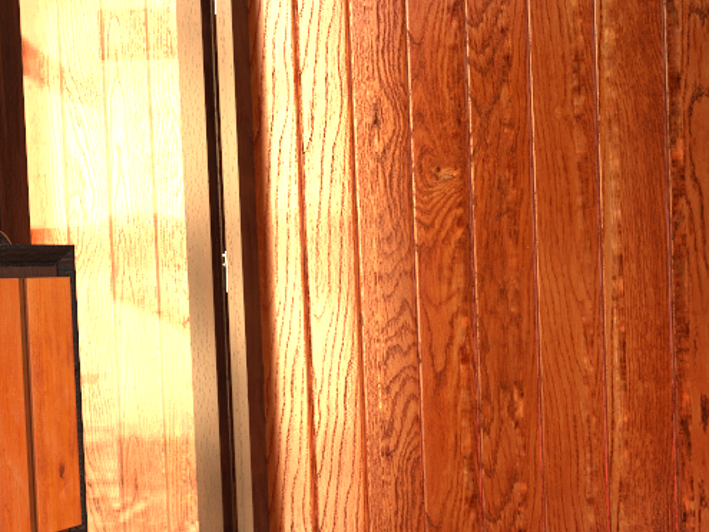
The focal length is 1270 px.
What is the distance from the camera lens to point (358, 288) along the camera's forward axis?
8.10 ft

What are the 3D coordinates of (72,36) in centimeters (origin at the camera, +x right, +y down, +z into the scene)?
(-59, -48, 265)

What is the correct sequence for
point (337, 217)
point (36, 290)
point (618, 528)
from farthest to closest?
point (337, 217)
point (618, 528)
point (36, 290)

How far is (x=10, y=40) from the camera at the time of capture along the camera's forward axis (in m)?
1.94

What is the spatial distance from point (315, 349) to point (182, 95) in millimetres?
577

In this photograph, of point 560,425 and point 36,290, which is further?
point 560,425

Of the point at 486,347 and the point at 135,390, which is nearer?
the point at 486,347

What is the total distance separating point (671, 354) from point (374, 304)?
1.86 feet

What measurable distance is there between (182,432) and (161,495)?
142mm

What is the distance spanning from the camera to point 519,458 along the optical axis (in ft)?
7.62

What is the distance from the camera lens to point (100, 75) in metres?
2.63

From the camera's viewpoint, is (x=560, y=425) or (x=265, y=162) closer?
(x=560, y=425)

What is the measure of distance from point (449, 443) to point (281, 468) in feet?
1.22

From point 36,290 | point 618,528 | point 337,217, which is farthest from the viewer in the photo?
point 337,217

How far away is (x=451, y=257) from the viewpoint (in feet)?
7.81

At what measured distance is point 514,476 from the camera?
2.33m

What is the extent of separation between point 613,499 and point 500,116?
0.71 metres

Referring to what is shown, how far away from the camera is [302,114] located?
8.27 feet

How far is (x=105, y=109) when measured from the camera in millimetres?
2623

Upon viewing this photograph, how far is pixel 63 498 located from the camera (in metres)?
1.53

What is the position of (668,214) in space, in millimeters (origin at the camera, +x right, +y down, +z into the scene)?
(532, -86, 2203)

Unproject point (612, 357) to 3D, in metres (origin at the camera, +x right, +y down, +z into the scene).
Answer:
(0.45, 0.16, 2.24)

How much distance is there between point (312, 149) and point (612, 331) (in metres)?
0.69
